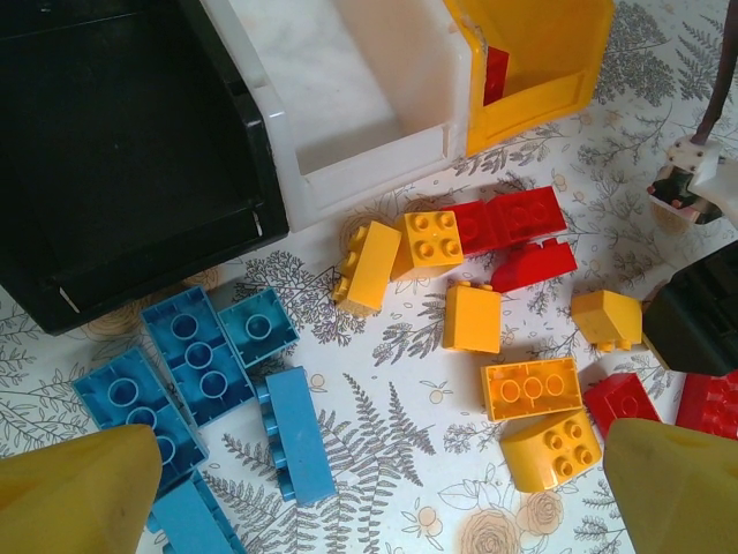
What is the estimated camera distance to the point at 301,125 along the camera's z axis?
0.938 feet

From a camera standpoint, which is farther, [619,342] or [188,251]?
[619,342]

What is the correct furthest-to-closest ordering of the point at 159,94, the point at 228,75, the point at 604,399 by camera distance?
1. the point at 604,399
2. the point at 159,94
3. the point at 228,75

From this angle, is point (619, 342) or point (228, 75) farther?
point (619, 342)

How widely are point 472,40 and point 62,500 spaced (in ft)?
0.84

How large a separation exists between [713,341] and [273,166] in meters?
0.27

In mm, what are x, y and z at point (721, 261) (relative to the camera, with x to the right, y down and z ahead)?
(194, -9, 247)

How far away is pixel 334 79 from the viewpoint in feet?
0.99

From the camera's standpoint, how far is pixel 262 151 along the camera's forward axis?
0.20 m

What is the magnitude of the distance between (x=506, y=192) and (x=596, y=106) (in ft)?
0.42

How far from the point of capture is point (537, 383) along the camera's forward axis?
0.27m

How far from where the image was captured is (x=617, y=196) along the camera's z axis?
1.160ft

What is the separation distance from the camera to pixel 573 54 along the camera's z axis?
306 mm

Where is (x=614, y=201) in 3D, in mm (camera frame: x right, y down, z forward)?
(190, -60, 351)

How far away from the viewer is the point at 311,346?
0.849ft

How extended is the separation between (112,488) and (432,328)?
0.22 metres

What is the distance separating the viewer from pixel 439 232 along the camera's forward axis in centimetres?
25.5

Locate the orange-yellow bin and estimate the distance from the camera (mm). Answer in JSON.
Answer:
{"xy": [542, 69], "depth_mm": 331}
